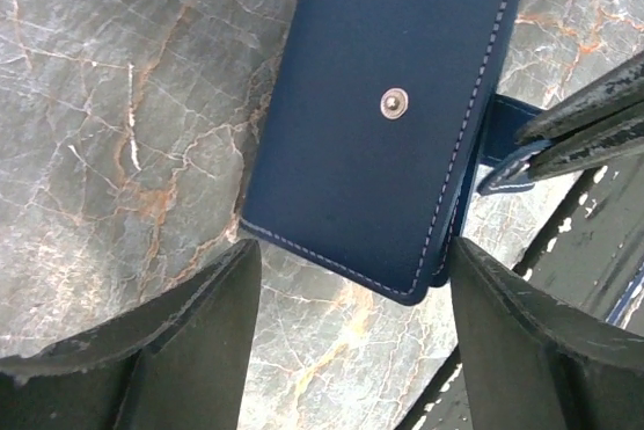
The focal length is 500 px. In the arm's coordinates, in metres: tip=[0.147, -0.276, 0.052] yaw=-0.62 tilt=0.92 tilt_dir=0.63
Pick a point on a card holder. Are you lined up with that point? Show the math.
Card holder: at (408, 0)
Spot straight below the gripper: (353, 250)
Offset right in the image ≈ 0.013 m
Offset up in the image ≈ 0.072 m
Image right, in the arm's axes = (cos(yaw), sin(yaw)) = (cos(-0.62), sin(-0.62)) = (0.814, -0.581)
Image up, in the arm's axes = (-sin(yaw), cos(yaw)) = (0.581, 0.814)
Move = offset right × image right + offset up × image up = 0.013 × (0.814, -0.581) + 0.072 × (0.581, 0.814) = (0.052, 0.051) m
New position = tip + move = (0.147, -0.276) + (0.052, 0.051) = (0.199, -0.225) m
Length of the move = √(0.052² + 0.051²) = 0.073 m
Lined up (within 0.02 m)? 0.073 ≥ 0.02, so no
